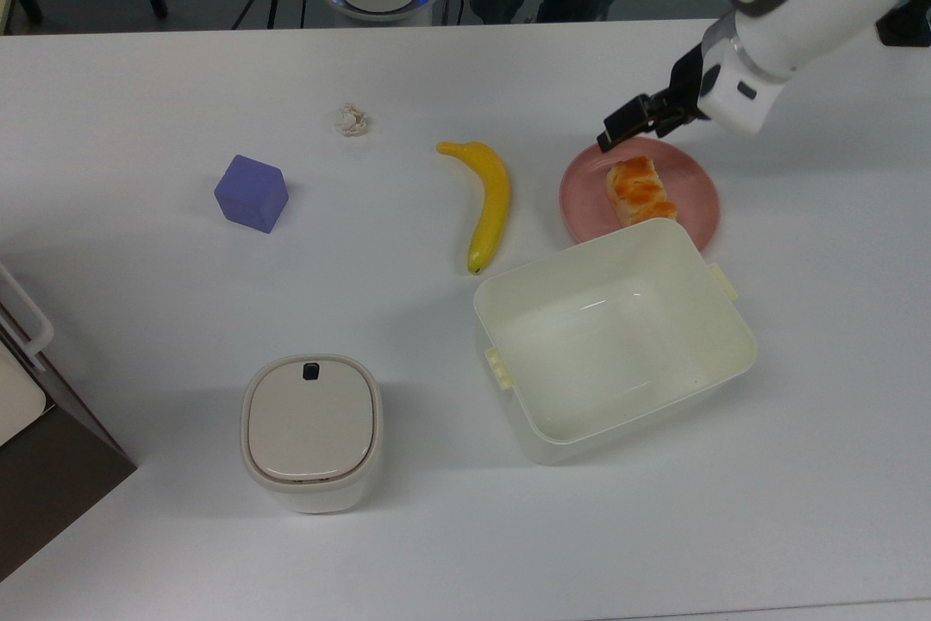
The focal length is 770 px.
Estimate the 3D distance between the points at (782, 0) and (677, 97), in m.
0.16
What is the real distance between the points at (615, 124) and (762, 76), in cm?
16.6
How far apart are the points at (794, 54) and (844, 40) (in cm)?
4.1
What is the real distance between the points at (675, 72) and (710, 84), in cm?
8.5
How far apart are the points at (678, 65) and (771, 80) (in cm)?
10.5
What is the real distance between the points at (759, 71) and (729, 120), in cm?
5.2
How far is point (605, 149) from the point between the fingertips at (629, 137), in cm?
5.0
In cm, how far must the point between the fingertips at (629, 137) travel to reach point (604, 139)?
5.8
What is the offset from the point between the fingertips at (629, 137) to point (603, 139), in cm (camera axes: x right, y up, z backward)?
-4.0, -1.1, 4.2
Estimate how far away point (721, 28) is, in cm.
74.4
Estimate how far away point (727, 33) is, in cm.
73.3
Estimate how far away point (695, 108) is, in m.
0.80
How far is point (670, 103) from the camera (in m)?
0.82
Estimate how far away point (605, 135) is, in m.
0.89
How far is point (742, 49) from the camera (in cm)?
72.2
